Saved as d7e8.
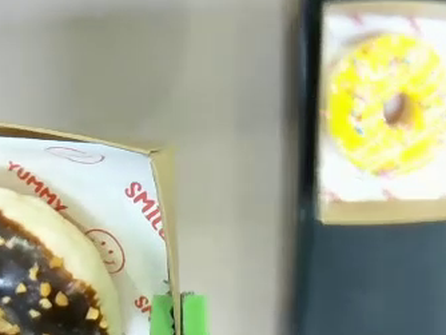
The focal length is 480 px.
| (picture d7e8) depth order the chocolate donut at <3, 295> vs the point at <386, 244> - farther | the point at <386, 244> |
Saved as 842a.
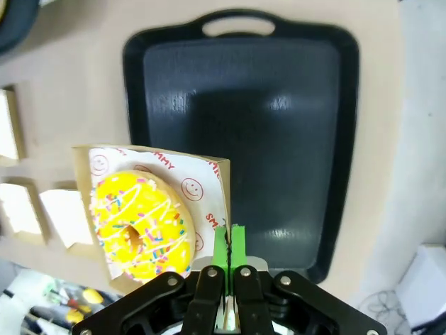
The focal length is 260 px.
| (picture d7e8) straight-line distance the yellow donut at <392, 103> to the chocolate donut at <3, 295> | 24.7 centimetres |
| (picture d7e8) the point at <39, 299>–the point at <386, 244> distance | 29.8 centimetres |
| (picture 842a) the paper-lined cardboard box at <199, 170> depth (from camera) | 14.8 centimetres |
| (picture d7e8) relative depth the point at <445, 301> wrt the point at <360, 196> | 6.1 centimetres |
